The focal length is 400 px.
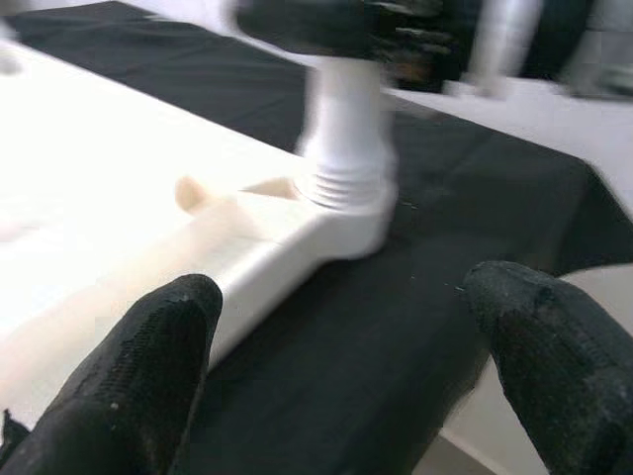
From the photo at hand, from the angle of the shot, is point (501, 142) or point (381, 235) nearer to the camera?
point (381, 235)

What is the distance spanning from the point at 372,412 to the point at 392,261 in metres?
0.100

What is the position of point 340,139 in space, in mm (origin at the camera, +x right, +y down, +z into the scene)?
(11, -52, 217)

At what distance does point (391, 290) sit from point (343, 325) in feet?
0.135

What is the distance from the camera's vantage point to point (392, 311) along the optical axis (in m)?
0.242

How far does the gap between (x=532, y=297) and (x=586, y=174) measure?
404 mm

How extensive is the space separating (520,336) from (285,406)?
14.5cm

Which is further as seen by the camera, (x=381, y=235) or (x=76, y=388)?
(x=381, y=235)

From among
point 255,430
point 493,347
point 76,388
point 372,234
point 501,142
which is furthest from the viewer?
point 501,142

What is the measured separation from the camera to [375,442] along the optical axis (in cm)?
19.3

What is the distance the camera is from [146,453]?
0.207 feet

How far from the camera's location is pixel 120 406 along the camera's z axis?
0.198 feet

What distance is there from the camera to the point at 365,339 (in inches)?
8.95

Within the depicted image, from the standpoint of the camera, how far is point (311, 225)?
0.761ft

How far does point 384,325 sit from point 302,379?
59 millimetres

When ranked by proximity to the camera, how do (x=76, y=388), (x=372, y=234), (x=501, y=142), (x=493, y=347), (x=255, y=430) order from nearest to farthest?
(x=76, y=388) < (x=493, y=347) < (x=255, y=430) < (x=372, y=234) < (x=501, y=142)

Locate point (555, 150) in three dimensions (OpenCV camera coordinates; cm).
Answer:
(24.3, -8.8, 41.2)

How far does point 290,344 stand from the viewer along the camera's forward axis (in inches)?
8.54

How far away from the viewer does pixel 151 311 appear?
74 millimetres

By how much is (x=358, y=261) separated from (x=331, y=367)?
0.075m

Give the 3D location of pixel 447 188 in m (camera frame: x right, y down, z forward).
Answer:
(0.108, -0.041, 0.339)

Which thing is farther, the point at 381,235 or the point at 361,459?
the point at 381,235

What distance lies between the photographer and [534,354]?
7.5cm
